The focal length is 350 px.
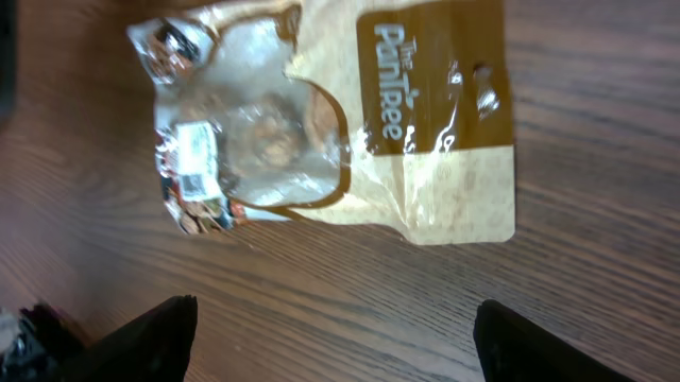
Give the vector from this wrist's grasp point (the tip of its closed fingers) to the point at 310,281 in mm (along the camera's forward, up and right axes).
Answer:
(127, -24, -17)

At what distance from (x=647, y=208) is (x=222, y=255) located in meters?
0.248

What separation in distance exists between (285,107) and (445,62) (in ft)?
0.290

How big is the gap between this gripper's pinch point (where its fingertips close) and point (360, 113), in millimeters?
104

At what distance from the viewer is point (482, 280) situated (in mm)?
169

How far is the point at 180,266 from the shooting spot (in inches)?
11.31

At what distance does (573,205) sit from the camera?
0.148 meters

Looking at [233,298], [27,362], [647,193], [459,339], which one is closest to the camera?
[647,193]

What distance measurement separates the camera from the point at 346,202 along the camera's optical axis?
187 mm

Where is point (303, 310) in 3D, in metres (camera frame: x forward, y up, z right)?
(0.226, -0.080, -0.022)

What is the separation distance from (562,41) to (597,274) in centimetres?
10.0

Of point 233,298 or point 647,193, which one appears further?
point 233,298

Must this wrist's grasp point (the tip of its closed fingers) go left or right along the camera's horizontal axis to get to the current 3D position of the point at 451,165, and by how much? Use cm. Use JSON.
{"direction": "right", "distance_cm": 5.2}

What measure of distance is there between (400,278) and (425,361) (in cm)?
4.7

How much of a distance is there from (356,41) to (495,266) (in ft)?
0.421

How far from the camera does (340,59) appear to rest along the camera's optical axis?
0.172 m

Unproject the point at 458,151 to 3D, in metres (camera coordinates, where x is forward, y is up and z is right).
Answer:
(0.155, 0.017, 0.055)

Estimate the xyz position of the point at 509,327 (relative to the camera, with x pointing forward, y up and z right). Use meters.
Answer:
(0.076, -0.031, 0.039)

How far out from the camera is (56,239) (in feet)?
1.303

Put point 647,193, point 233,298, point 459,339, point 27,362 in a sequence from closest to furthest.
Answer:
point 647,193, point 459,339, point 233,298, point 27,362

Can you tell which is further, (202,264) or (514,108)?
(202,264)

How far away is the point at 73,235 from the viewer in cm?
37.6

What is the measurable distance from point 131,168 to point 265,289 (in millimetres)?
176

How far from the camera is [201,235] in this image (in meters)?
0.271

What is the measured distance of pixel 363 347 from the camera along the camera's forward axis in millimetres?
206

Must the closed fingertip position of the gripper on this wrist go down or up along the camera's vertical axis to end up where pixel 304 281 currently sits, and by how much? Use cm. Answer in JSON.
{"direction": "down", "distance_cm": 2.5}

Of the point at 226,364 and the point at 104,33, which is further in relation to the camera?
the point at 104,33
